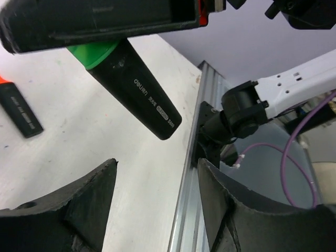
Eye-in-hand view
Question: The surface at (133, 21): less than 20 centimetres from camera?
Answer: yes

Question: Of the orange-ended black pen @ (18, 107) and the surface at (277, 163), which is a longer way from the camera?
Answer: surface at (277, 163)

Question: I'd like to know the distance between the surface at (64, 19) and the surface at (309, 15). Measure in centimetres. Digits only.
Answer: 19.1

Question: So how far away from us is the surface at (225, 184) in this picture, in centimetres? Digits only.
Answer: 9.5

Question: From the surface at (183, 233), how far is the orange-ended black pen @ (18, 107), in centimetres? Digits only.
Answer: 29.0

Question: Distance of the surface at (183, 233) from the lens, in centimetres? Digits only.
Answer: 31.9

